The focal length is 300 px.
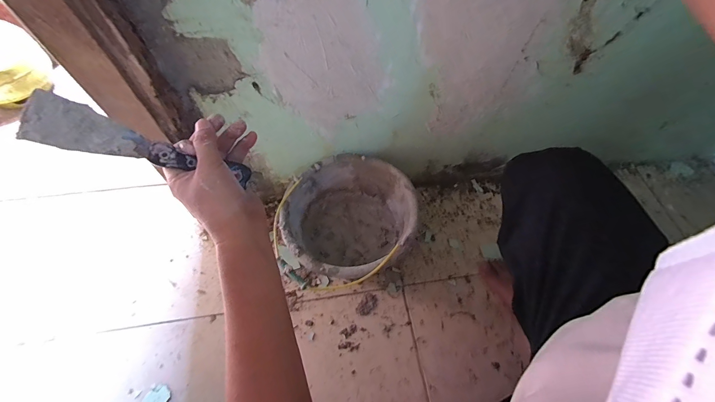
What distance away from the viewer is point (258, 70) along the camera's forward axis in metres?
0.51

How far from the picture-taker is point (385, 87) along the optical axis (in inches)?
22.55

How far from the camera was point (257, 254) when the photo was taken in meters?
0.33

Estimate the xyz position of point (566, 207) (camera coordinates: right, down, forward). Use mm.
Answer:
(324, 10, 472)

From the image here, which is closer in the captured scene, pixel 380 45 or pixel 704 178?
pixel 380 45

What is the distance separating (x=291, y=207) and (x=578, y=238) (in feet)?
1.71

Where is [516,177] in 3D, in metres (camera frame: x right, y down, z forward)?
(0.265, -0.038, 0.506)

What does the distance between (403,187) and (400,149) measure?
13.6cm

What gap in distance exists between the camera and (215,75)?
0.51m

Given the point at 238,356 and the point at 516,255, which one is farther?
the point at 516,255

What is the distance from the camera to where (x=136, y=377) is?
733 millimetres

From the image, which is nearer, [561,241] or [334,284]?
[561,241]

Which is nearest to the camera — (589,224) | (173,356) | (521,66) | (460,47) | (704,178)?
(589,224)

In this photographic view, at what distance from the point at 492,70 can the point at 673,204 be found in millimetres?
807

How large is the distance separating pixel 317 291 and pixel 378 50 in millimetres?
559

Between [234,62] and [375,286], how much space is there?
577 millimetres

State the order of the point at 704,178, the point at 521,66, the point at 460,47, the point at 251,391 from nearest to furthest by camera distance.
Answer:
1. the point at 251,391
2. the point at 460,47
3. the point at 521,66
4. the point at 704,178

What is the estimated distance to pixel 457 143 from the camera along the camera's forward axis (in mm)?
758

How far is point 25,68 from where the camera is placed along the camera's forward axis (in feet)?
3.31

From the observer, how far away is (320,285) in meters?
0.77

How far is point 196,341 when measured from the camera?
0.71 metres

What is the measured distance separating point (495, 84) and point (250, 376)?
64.0cm

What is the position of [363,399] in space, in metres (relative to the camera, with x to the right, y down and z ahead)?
(0.012, 0.428, 0.654)
